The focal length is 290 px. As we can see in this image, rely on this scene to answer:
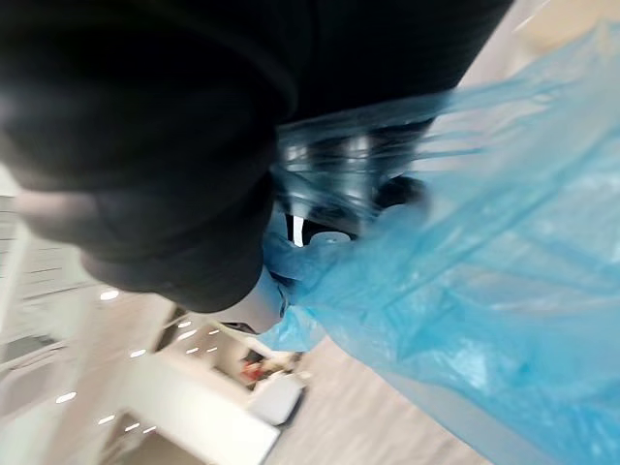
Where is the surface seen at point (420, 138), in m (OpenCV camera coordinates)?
(0.040, -0.036, 0.099)

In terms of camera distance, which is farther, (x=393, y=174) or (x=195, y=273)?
(x=393, y=174)

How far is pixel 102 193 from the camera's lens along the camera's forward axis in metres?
0.060

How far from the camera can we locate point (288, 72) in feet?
0.210

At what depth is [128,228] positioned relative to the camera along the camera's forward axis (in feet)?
0.218

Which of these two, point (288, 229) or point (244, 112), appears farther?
point (288, 229)

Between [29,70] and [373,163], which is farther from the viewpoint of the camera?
[373,163]

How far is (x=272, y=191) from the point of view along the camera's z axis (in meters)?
0.097

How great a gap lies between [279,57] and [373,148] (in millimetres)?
58

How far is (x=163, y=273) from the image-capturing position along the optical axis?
84 millimetres

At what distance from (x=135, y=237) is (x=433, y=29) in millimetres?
79

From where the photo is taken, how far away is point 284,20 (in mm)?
55

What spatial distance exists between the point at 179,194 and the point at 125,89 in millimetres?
21

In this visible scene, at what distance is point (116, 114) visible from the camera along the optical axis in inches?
2.06

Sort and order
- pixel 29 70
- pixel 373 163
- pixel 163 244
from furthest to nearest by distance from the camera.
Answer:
pixel 373 163, pixel 163 244, pixel 29 70

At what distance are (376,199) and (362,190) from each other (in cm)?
1.7

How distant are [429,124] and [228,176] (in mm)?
65

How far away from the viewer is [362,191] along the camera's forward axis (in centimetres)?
14.9

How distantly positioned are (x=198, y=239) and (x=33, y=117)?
40 millimetres

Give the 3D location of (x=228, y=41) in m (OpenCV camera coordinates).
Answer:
(-0.014, -0.038, 0.054)

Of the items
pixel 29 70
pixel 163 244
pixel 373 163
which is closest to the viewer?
pixel 29 70

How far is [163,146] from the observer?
5.8 centimetres

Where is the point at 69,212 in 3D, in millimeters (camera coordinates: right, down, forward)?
(-50, -7, 63)
